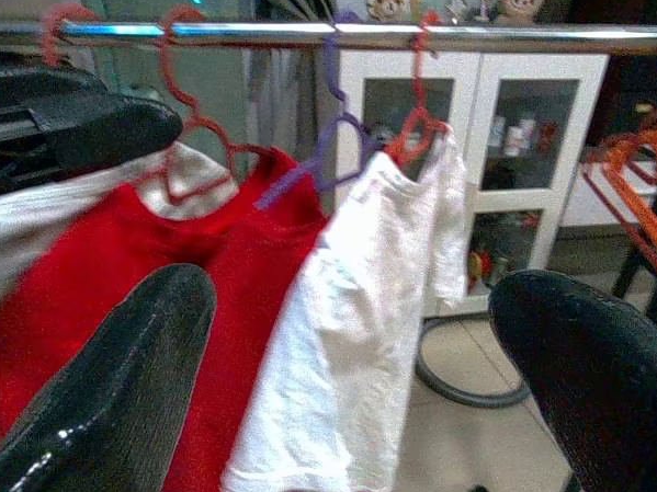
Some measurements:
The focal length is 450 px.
Between pixel (178, 376) and pixel (573, 114), the one closer to the camera is pixel (178, 376).
Relative to the camera, pixel (656, 359) sits at a depth of 6.3 centimeters.
The straight-line distance between pixel (133, 444) and pixel (392, 317) is 35.0 centimeters.
Relative to the camera, pixel (15, 324) sits at a depth of 29.0 centimeters.
